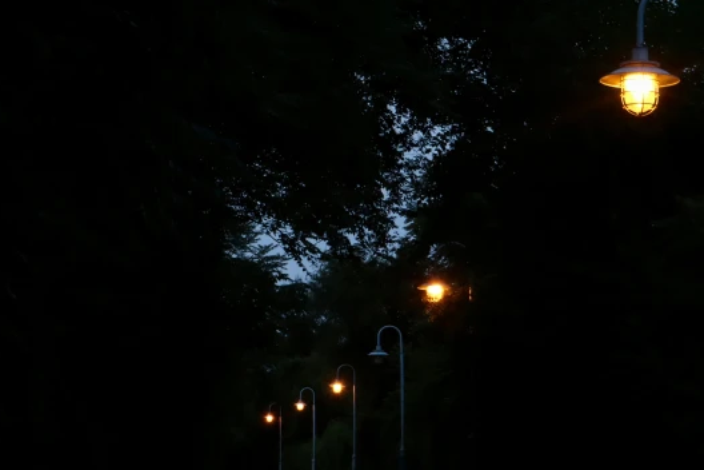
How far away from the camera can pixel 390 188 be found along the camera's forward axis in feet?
76.5

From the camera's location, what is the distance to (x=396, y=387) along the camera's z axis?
6938 cm

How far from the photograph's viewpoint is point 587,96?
22357 mm

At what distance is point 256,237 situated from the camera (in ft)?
118

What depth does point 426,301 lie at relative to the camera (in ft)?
135

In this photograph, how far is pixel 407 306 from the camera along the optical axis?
2306 inches

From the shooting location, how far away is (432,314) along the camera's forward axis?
3697cm

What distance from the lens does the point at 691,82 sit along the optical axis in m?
23.5
